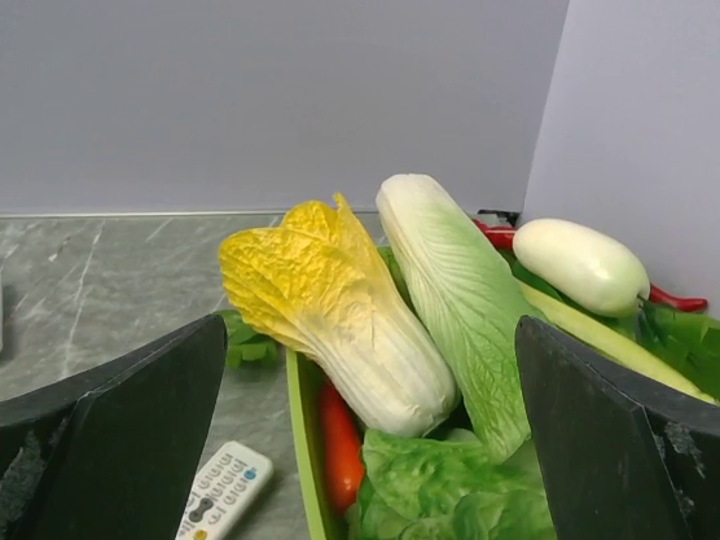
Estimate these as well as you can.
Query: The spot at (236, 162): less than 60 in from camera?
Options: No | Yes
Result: Yes
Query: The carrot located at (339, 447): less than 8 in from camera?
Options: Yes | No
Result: No
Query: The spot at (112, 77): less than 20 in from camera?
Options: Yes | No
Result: No
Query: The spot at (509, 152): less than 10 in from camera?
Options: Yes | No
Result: No
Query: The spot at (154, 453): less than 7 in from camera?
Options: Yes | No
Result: Yes
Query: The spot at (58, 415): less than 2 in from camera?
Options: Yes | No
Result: No
